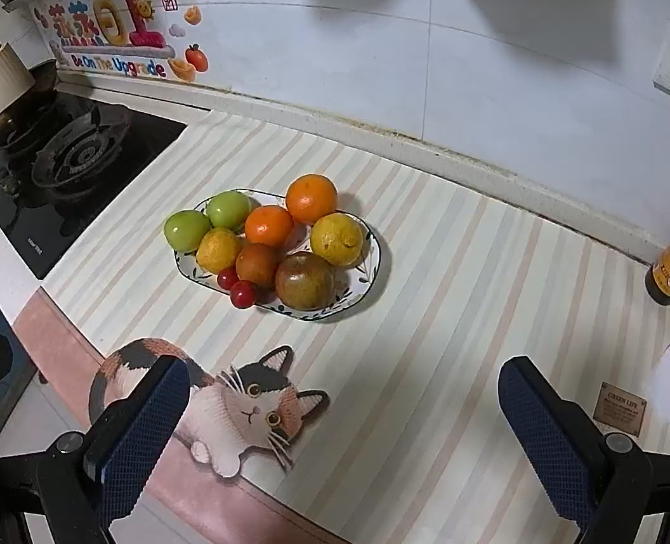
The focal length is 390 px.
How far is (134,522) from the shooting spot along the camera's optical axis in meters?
0.964

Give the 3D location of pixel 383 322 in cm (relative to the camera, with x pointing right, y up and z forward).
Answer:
(5.5, -5.8, 44.8)

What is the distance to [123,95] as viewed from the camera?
818 millimetres

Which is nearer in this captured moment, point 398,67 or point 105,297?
point 398,67

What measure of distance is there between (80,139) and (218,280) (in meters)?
0.554

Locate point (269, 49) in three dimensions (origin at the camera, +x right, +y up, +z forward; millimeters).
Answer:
(-103, 343, 534)

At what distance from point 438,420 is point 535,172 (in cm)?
34.3

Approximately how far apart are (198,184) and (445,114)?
39.3 centimetres

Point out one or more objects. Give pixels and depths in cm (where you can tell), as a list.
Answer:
- gas hob [60,174]
- oval patterned plate [368,279]: 45.1 cm

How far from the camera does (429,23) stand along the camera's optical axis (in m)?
0.382

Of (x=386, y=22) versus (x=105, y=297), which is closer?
(x=386, y=22)

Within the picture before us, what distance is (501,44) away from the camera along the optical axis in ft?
1.165

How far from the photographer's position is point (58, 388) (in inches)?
16.70

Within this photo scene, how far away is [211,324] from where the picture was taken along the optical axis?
1.519 ft

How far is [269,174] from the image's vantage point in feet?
1.947

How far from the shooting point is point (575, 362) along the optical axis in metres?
0.392

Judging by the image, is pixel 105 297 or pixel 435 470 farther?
pixel 105 297

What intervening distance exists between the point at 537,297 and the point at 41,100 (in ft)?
3.735
